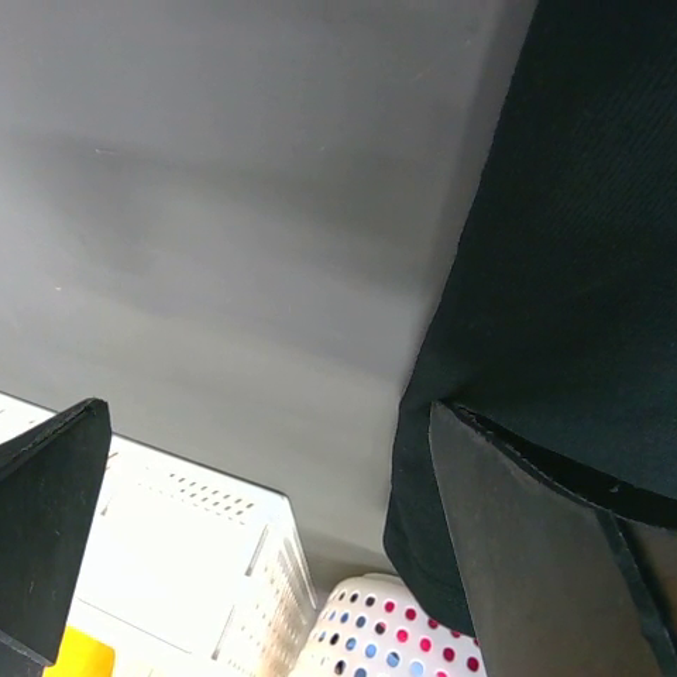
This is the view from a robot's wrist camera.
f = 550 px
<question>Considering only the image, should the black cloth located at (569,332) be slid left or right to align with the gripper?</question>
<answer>left</answer>
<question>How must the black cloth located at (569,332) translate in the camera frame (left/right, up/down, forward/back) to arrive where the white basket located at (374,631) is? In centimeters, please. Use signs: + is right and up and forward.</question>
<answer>[-0.5, -14.9, 16.7]</answer>
